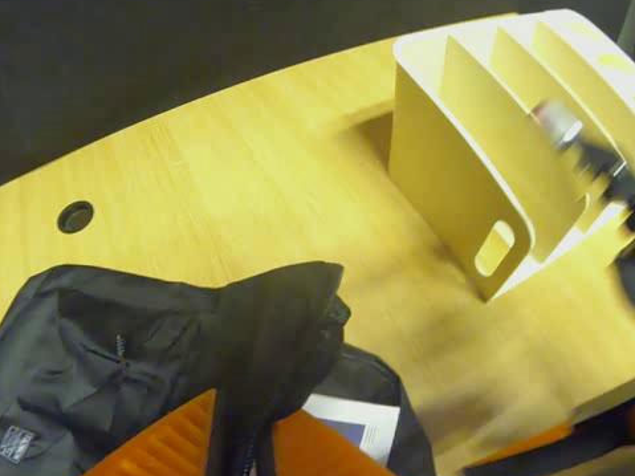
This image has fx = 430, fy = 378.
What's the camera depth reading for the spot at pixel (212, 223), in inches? 20.5
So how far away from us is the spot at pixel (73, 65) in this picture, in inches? 17.7
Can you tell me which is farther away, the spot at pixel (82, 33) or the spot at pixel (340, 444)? spot at pixel (82, 33)
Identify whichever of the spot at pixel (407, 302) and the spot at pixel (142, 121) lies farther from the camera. spot at pixel (142, 121)
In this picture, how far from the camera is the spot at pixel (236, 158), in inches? 22.8
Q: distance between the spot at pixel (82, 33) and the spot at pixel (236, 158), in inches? 11.4
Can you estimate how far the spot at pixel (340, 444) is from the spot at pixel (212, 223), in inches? 17.5
